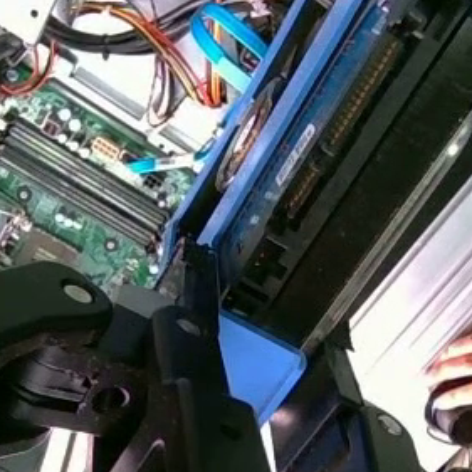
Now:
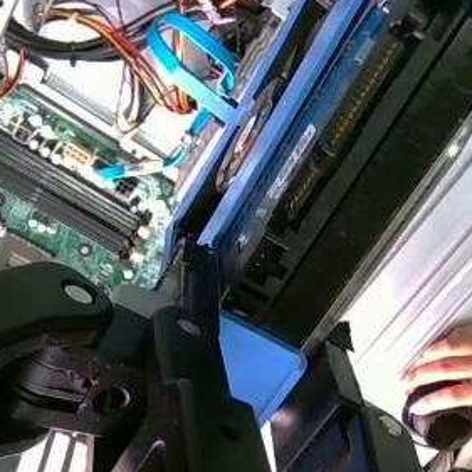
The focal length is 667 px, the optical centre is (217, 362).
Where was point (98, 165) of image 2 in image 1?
[126, 159]
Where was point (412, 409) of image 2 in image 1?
[436, 404]
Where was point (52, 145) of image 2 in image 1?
[80, 139]
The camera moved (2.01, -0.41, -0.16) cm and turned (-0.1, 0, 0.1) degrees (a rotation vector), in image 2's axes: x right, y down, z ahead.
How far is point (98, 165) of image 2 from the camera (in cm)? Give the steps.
Match in image 1: (126, 159)
Lens distortion: small
Corrected for the turn = (126, 159) rotated by (0.1, 0, -0.1) degrees = (126, 158)
Shift in x = 126 - 98 = 28 px
Pixels from centre = 126 - 217 = -91 px
Depth = (focal length × move right - pixels from centre × move ahead) / shift = (667 × 2.01 - (-91) × (-0.16)) / 28 = (1340.67 - 14.56) / 28 = 1326.11 / 28 = 47.4 cm
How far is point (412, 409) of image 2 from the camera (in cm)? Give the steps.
Match in image 1: (436, 404)
Lens distortion: small
Corrected for the turn = (436, 404) rotated by (0.1, 0, -0.1) degrees = (436, 402)
Shift in x = 436 - 412 = 24 px
Pixels from centre = 436 - 217 = 219 px
Depth = (focal length × move right - pixels from centre × move ahead) / shift = (667 × 2.01 - 219 × (-0.16)) / 24 = (1340.67 - (-35.04)) / 24 = 1375.71 / 24 = 57.3 cm
